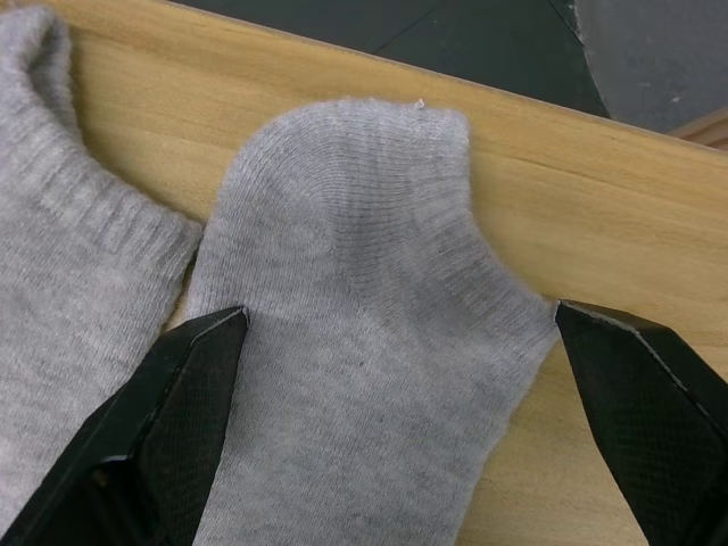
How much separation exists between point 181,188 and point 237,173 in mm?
14

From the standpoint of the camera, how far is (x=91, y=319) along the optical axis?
0.092 meters

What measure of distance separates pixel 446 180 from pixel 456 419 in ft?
0.174

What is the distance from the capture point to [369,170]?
0.312ft

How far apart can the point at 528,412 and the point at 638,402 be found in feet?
0.110

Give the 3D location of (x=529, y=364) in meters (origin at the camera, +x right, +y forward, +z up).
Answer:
(0.037, 0.100, -0.021)

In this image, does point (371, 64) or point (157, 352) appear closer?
point (157, 352)

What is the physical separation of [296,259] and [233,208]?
0.017 m

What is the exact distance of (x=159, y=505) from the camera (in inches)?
2.50

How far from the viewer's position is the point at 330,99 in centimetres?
10.1

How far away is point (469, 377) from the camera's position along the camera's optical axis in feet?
0.324

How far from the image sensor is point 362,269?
0.325ft

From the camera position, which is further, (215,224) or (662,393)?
(215,224)

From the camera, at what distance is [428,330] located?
0.100 metres

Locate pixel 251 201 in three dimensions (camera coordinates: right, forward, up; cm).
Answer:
(-2.4, 9.4, 1.4)

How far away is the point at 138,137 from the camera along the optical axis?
98mm
